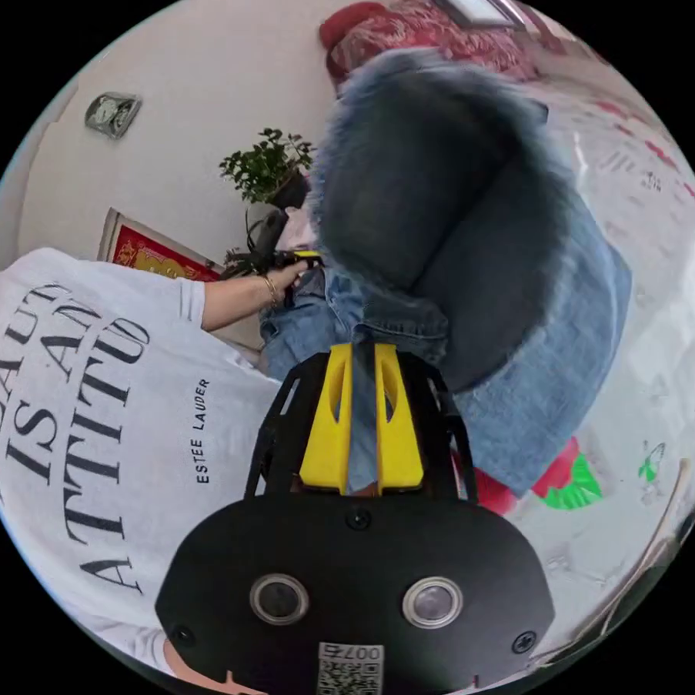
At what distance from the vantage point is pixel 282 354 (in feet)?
1.566

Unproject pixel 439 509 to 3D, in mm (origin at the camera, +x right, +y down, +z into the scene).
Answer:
(24, 41, 43)

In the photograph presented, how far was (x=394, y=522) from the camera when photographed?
4.2cm

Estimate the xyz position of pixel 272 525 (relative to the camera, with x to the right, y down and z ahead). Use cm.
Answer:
(-1.9, 4.4, 4.1)

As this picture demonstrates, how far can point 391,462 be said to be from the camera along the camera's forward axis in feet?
0.204

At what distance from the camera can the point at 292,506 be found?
0.046 metres

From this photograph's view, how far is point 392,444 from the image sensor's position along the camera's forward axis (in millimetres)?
67

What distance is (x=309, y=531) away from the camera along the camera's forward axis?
0.040 meters

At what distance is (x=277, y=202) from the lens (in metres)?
0.817

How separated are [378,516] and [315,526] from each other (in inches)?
0.61

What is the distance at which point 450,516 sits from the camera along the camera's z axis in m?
0.041

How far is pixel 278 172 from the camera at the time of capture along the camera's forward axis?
76.7cm

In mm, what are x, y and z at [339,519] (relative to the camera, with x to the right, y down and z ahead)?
(-2, 42, 43)

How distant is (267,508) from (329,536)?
18mm
